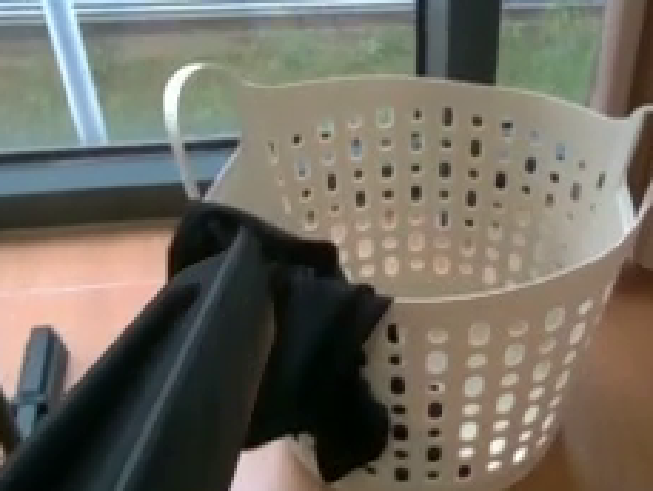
| the spot at 280,21 camera range | 1420 millimetres |
| the spot at 32,104 compared to the spot at 440,109, nearer | the spot at 440,109 |
| closer to viewer the spot at 352,449 vs the spot at 58,312 | the spot at 352,449 |
| depth reading for the spot at 377,104 | 1080 millimetres |
| lens-to-spot at 571,144 distance | 950 millimetres |
